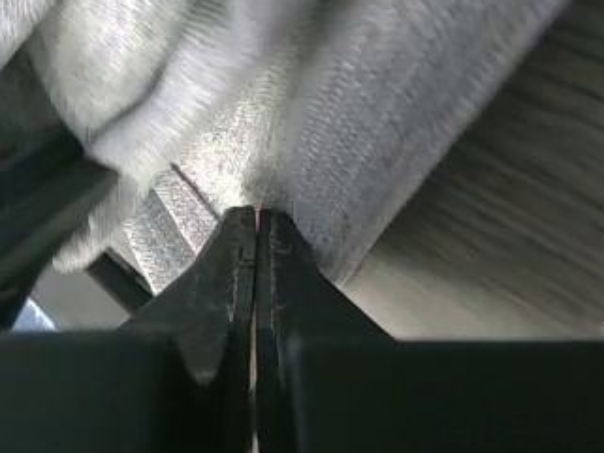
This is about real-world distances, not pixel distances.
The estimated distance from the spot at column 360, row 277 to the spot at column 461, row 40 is 2.7 inches.
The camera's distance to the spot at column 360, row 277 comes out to 5.7 inches.
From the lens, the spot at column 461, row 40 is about 3.3 inches away.
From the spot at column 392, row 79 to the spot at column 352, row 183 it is 0.9 inches.
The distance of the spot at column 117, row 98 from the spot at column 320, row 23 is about 1.9 inches.
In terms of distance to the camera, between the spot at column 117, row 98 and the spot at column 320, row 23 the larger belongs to the spot at column 117, row 98.
